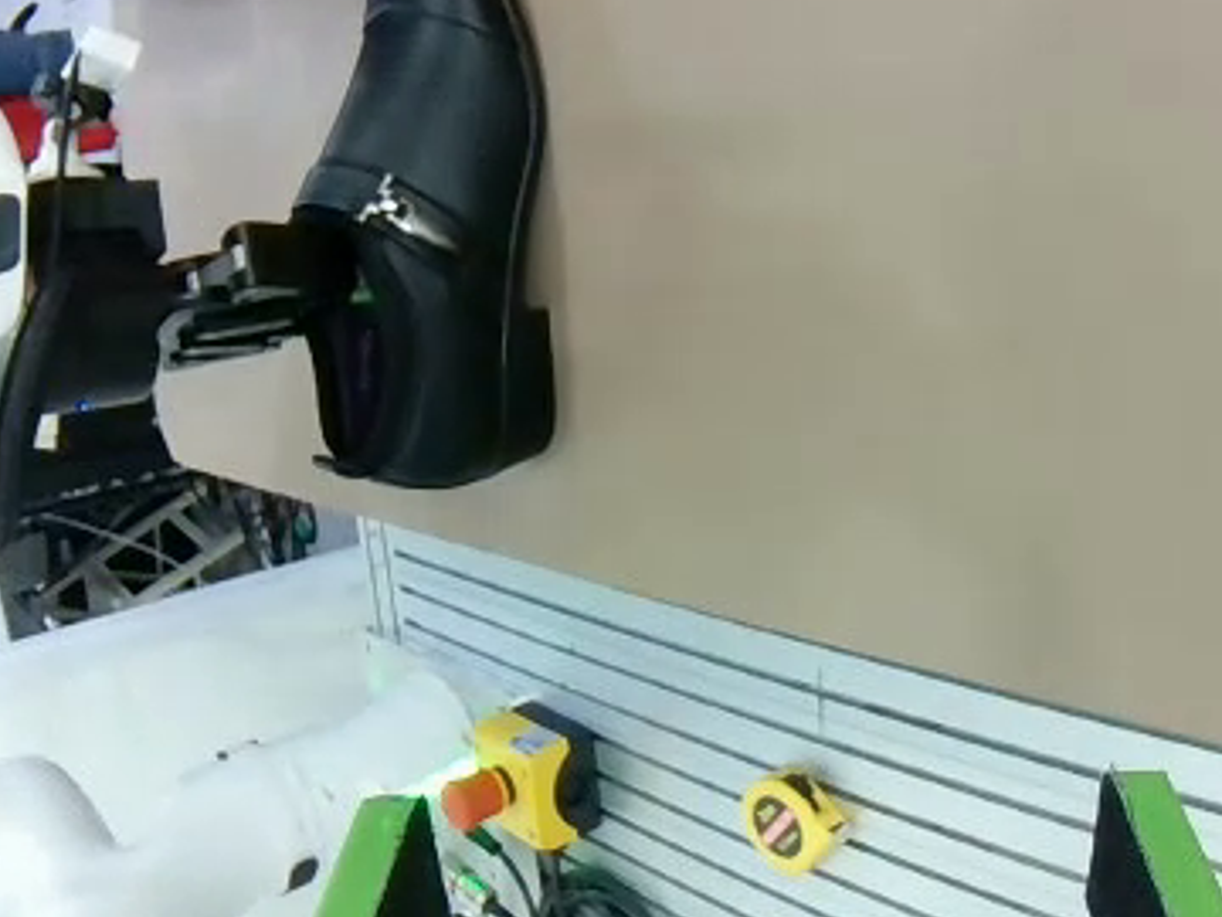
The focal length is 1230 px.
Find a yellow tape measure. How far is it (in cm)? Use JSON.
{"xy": [795, 816], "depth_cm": 67.9}
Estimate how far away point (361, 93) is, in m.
0.51
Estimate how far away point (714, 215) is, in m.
0.46
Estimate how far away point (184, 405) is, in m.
0.90
